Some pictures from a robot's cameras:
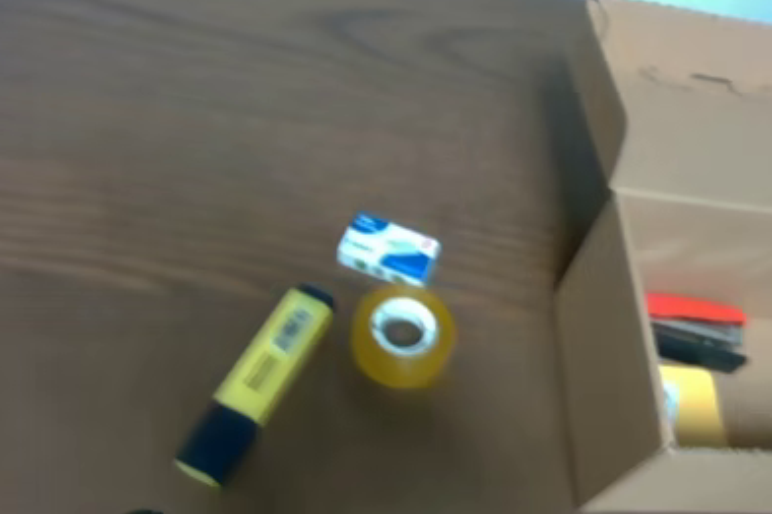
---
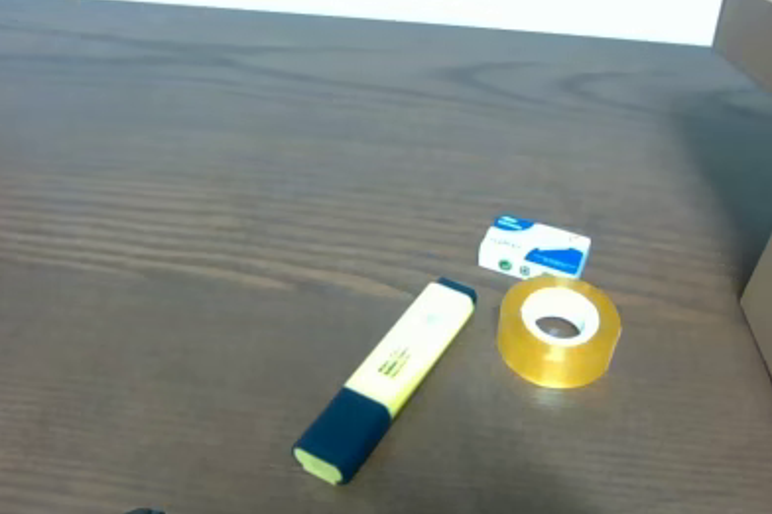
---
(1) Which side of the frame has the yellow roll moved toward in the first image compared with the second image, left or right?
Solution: Left
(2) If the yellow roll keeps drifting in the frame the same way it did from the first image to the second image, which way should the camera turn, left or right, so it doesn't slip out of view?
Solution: Right
